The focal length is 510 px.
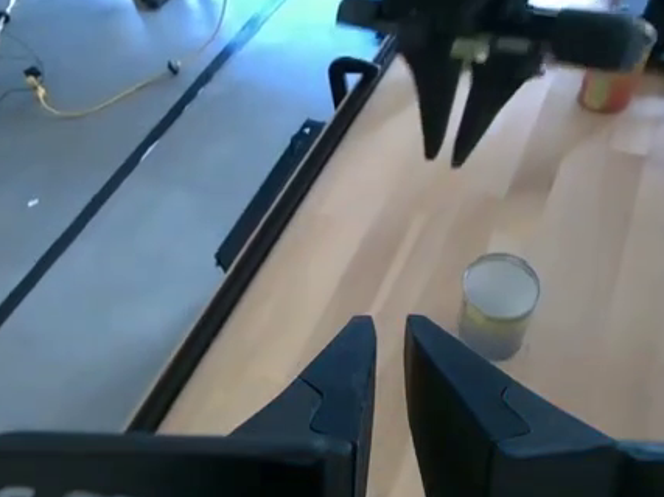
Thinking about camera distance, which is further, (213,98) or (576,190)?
(213,98)

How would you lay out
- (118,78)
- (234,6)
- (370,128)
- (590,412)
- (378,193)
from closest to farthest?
(590,412), (378,193), (370,128), (118,78), (234,6)

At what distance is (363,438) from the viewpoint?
2.53 inches

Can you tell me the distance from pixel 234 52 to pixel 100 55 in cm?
72.8

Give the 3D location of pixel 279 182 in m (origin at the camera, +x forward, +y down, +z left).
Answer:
(1.154, -0.151, 0.120)

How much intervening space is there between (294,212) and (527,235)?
11.37 inches

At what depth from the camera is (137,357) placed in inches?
59.64

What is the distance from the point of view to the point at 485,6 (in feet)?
0.928

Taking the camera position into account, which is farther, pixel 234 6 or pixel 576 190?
pixel 234 6

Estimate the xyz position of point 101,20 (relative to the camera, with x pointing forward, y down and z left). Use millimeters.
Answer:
(2742, -1242, 1255)

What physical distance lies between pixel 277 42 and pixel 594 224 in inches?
83.02

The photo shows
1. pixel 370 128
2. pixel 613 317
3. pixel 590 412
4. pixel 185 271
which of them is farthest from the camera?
pixel 185 271

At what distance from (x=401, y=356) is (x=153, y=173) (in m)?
1.700

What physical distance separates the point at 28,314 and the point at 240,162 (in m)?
0.897

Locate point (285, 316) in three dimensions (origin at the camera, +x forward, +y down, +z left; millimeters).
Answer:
(572, 77, 53)

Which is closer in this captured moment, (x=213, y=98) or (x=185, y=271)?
(x=185, y=271)

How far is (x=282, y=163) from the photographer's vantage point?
3.957 feet

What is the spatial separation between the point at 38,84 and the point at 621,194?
262.5 cm

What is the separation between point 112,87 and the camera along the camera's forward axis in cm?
235.9

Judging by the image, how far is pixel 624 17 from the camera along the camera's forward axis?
25.0cm

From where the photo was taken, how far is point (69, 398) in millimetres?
1474

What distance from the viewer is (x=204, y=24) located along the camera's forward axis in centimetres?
257.9

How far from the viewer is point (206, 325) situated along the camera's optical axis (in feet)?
1.861
